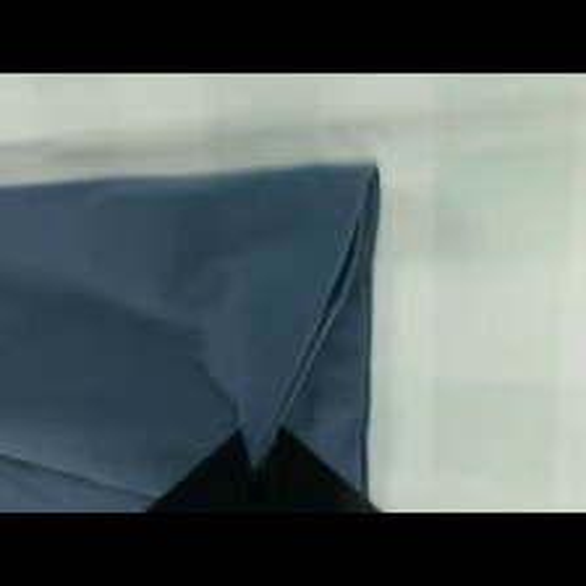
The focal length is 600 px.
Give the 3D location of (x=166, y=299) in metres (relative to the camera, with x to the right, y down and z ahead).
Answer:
(-0.035, -0.010, 0.240)

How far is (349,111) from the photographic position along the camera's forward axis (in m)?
0.205

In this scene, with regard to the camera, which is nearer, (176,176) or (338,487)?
(338,487)

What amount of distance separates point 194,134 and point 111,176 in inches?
1.69

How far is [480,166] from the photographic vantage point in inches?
7.64

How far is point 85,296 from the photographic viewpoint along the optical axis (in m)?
0.250

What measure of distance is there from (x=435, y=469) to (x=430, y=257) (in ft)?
0.278

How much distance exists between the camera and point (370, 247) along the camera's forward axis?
8.52 inches

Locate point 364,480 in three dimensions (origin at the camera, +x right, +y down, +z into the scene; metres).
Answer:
(0.045, 0.064, 0.247)

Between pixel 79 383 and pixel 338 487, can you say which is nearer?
pixel 338 487

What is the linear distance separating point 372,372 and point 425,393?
2.1 cm

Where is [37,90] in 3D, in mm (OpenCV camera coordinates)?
(-91, -99, 253)

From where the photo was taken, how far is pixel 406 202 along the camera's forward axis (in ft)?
0.678

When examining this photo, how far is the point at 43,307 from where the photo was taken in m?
0.258

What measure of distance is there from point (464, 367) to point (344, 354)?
4.4cm

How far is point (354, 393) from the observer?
232mm

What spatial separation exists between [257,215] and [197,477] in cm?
11.1

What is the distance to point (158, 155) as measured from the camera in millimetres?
240

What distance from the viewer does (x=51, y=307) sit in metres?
0.257

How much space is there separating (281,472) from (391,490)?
10.5cm
